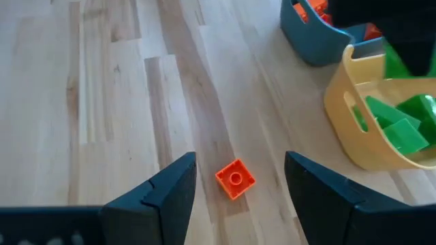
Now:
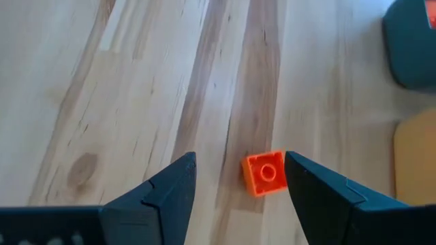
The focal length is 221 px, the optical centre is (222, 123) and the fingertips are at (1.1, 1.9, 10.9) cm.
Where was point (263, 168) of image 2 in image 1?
[231, 176]
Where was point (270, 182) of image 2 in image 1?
[240, 184]
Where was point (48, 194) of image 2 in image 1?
out of view
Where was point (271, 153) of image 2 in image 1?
[232, 163]
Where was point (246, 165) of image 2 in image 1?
[218, 179]
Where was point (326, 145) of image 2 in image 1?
[276, 136]
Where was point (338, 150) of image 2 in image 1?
[286, 135]
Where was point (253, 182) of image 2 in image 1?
[227, 190]
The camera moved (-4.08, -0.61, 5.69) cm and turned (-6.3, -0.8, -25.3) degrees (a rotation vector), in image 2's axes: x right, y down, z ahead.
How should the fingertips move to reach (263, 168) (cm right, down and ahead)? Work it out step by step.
Match in image 1: (231, 176)
Lens distortion: small
Without the rotation = (231, 176) rotated by (6.3, 0.8, 25.3) degrees = (216, 151)
Shift in x = 216 - 263 = -47 px
Pixels from centre = 216 - 222 = -6 px
Depth = (focal length × move right - pixels from centre × move ahead) / shift = (221 × (-4.08) - (-6) × 5.69) / (-47) = (-901.68 - (-34.14)) / (-47) = -867.54 / (-47) = 18.5 cm
Right of the camera = (x - centre x) × depth / focal length = (263 - 222) × 18.5 / 221 = 3.4 cm
Down from the camera = (y - centre y) × depth / focal length = (168 - 123) × 18.5 / 221 = 3.8 cm
From the fingertips = (right, down, depth) - fingertips = (3.4, 3.8, 18.5) - (1.1, 1.9, 10.9) = (2.3, 1.9, 7.6) cm
Between the fingers? no
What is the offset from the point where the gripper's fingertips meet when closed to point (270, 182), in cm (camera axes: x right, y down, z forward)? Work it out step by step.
Match in image 1: (240, 184)
Lens distortion: small
Without the rotation = (240, 184) rotated by (6.3, 0.8, 25.3) degrees = (221, 162)
Shift in x = 221 - 270 = -49 px
Pixels from centre = 221 - 222 = -1 px
Depth = (focal length × move right - pixels from centre × move ahead) / shift = (221 × (-4.08) - (-1) × 5.69) / (-49) = (-901.68 - (-5.69)) / (-49) = -895.99 / (-49) = 18.3 cm
Right of the camera = (x - centre x) × depth / focal length = (270 - 222) × 18.3 / 221 = 4.0 cm
Down from the camera = (y - centre y) × depth / focal length = (182 - 123) × 18.3 / 221 = 4.9 cm
From the fingertips = (right, down, depth) - fingertips = (4.0, 4.9, 18.3) - (1.1, 1.9, 10.9) = (2.9, 3.0, 7.4) cm
Between the fingers? no
